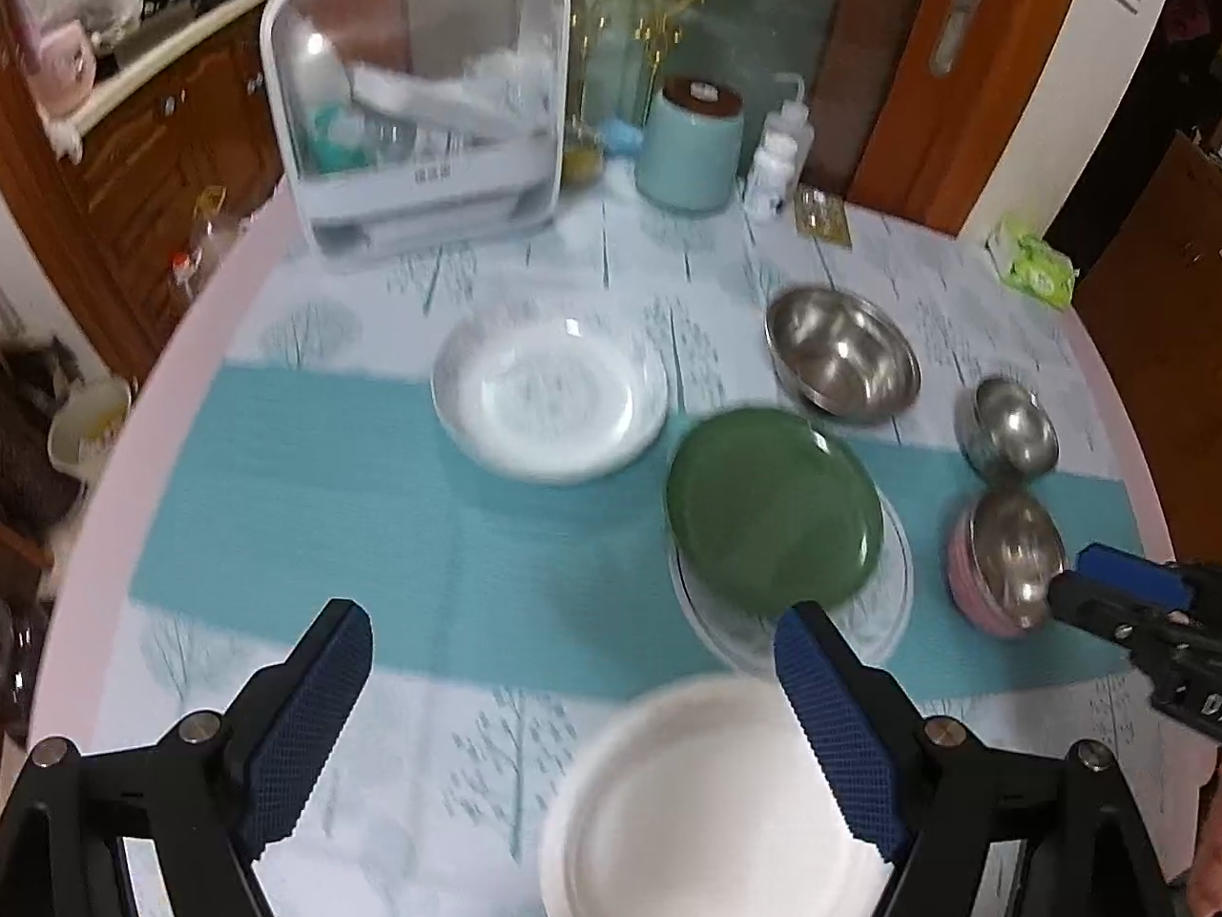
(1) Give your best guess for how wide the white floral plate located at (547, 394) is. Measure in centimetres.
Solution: 17.8
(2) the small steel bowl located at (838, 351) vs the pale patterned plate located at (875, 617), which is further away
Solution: small steel bowl
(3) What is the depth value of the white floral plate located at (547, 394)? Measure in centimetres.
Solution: 46.0
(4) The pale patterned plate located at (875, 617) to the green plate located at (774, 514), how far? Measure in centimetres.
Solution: 11.3
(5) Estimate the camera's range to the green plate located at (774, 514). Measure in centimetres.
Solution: 41.8
